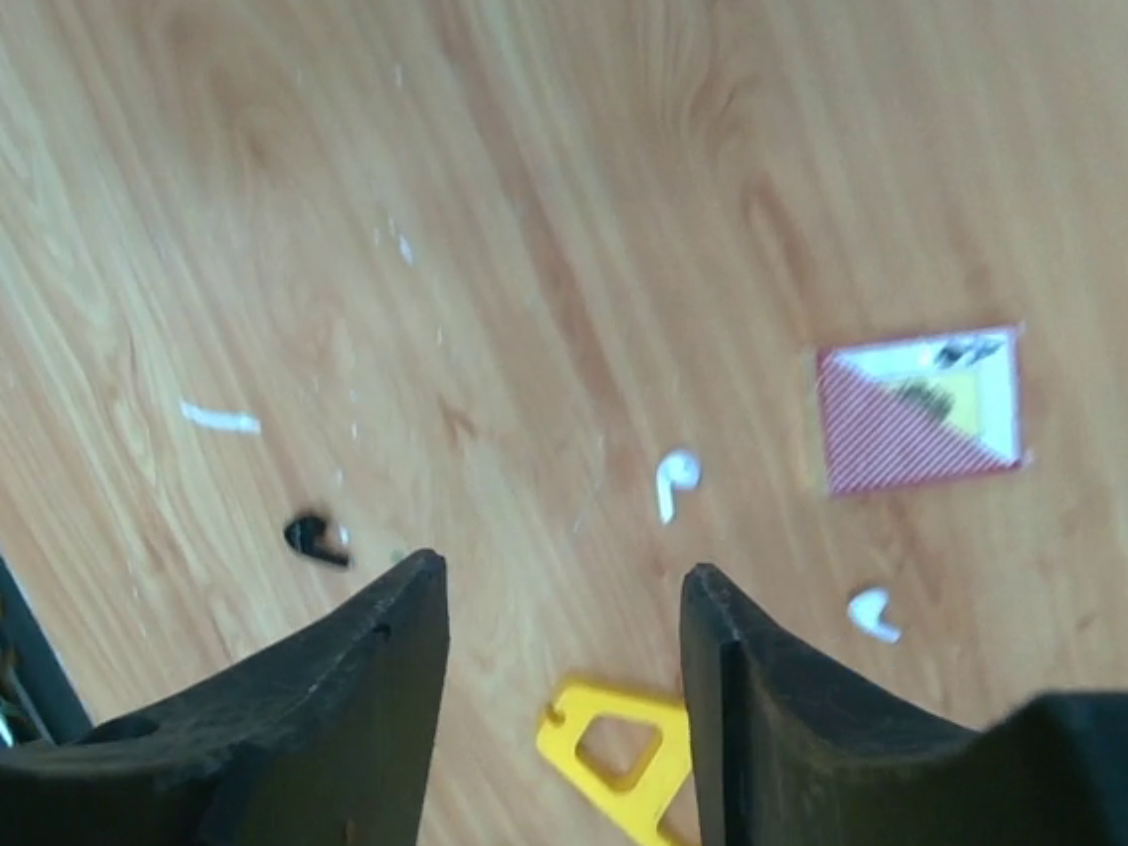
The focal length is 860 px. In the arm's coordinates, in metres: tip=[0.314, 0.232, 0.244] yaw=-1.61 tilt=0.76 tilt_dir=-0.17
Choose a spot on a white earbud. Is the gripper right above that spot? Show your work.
White earbud: at (677, 468)
Where the gripper would land: (523, 451)
Offset right in the picture ~ 0.068 m
Offset up in the picture ~ -0.009 m
Picture right, in the arm's axes = (cos(yaw), sin(yaw)) = (cos(-1.61), sin(-1.61)) = (-0.039, -0.999)
Picture up, in the arm's axes = (-sin(yaw), cos(yaw)) = (0.999, -0.039)
Move = offset right * picture right + offset up * picture up = 0.068 * (-0.039, -0.999) + (-0.009) * (0.999, -0.039) = (-0.012, -0.068) m
New position = tip + move = (0.314, 0.232) + (-0.012, -0.068) = (0.302, 0.164) m
Distance to move = sqrt((-0.012)**2 + (-0.068)**2) = 0.069 m
Lined up (within 0.02 m)? 0.069 >= 0.02, so no
